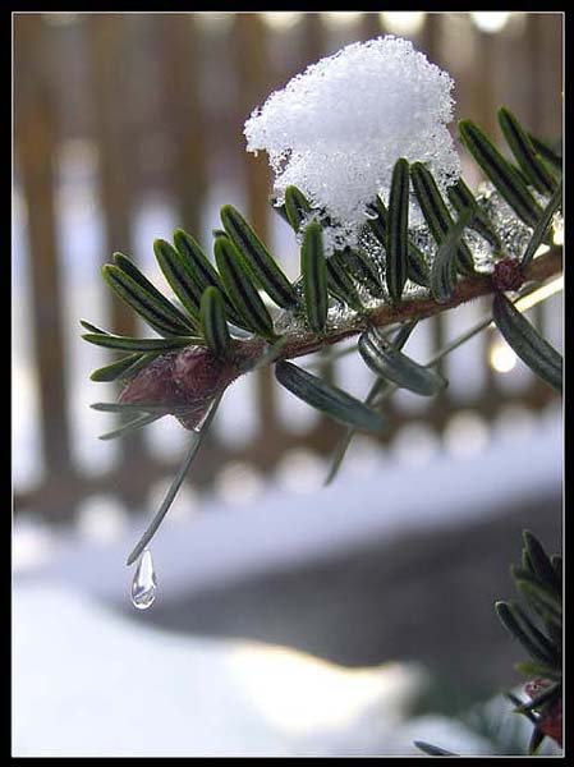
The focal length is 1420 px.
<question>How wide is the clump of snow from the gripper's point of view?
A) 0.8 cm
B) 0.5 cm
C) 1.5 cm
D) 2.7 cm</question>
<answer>D</answer>
